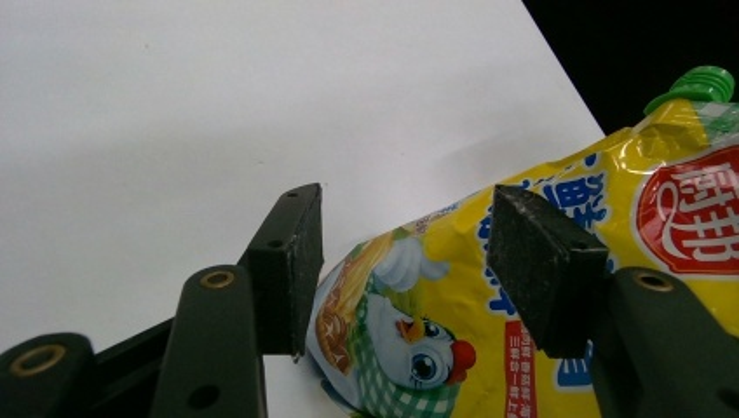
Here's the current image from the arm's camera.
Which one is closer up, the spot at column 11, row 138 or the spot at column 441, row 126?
the spot at column 11, row 138
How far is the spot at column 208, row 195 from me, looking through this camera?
approximately 0.205 m
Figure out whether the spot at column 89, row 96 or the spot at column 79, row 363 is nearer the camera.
the spot at column 79, row 363
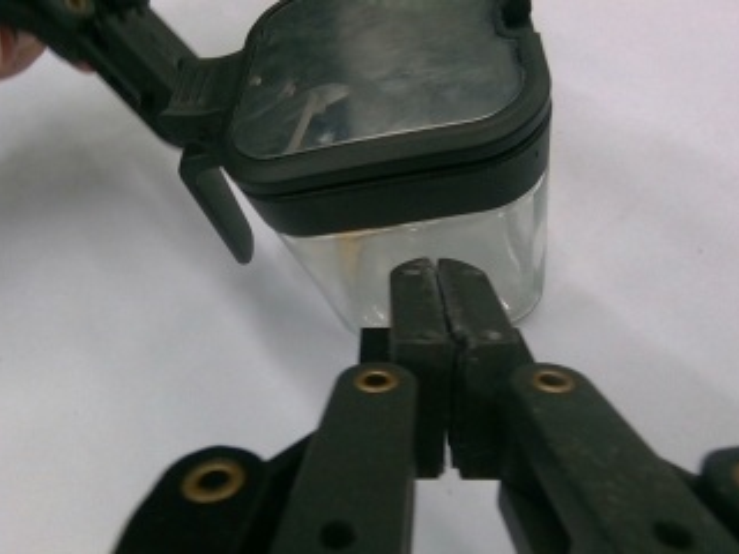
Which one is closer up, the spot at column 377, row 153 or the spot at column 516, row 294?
the spot at column 377, row 153
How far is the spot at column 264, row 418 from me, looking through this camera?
approximately 0.173 m
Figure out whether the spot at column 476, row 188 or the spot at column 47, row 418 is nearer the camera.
the spot at column 476, row 188
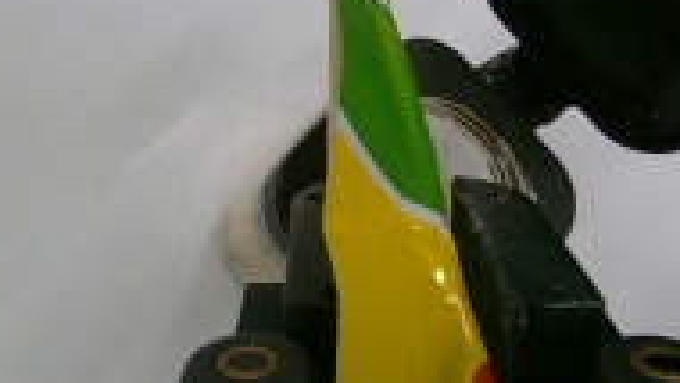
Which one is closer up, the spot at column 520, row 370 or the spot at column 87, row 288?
the spot at column 520, row 370
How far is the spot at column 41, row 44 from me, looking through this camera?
approximately 0.260 m
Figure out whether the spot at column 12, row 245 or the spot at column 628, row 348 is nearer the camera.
the spot at column 628, row 348
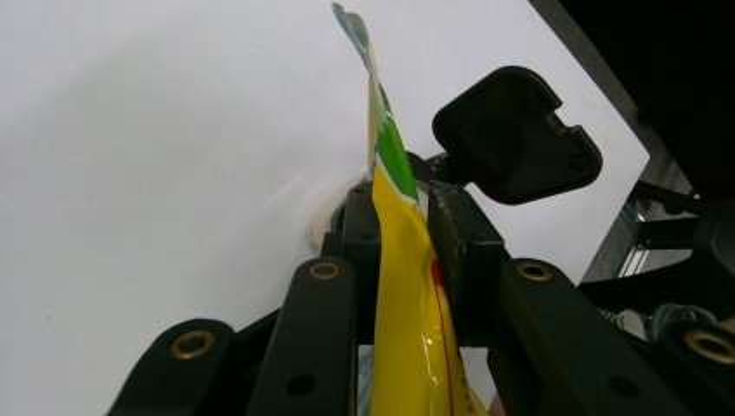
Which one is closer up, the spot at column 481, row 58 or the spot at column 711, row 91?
the spot at column 481, row 58
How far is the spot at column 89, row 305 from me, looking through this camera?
approximately 0.227 m
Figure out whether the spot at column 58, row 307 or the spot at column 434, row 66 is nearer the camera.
the spot at column 58, row 307
